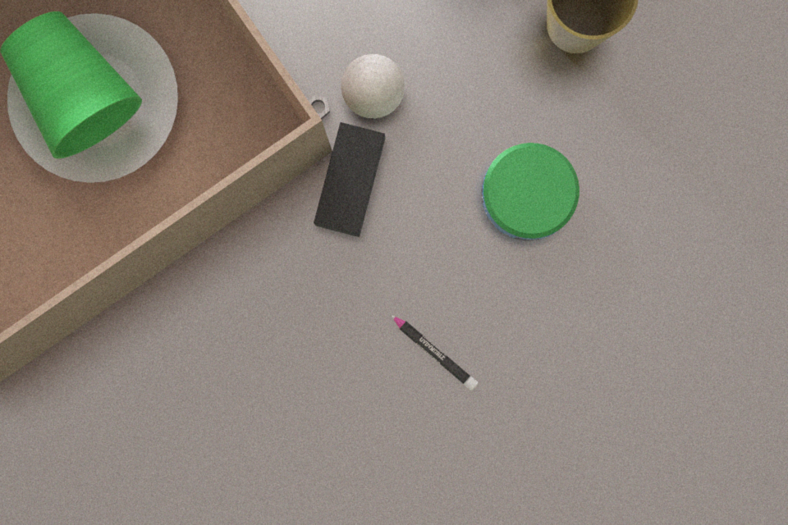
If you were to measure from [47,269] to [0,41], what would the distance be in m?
0.213

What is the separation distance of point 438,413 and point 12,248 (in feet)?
1.351

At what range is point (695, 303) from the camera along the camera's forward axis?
3.948 feet

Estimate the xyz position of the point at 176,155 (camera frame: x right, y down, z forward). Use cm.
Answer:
(-19.7, -9.7, 121.0)

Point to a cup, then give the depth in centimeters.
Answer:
[67, 84], 112.3 centimeters

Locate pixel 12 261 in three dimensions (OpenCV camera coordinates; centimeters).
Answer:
(-34.4, -0.1, 120.5)

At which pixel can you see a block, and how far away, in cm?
(350,179), 117.9 cm

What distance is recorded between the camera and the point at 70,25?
1154 millimetres

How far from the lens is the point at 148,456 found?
1197mm

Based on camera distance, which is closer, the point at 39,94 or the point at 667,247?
the point at 39,94

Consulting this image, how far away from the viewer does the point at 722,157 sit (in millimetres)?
1211

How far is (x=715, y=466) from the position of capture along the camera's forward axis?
47.03 inches

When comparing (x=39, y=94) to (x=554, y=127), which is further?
(x=554, y=127)

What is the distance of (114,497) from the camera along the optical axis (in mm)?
1195

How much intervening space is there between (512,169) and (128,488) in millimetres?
445

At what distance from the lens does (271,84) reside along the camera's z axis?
47.78 inches

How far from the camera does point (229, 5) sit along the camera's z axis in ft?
3.554

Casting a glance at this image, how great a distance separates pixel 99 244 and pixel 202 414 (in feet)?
0.589
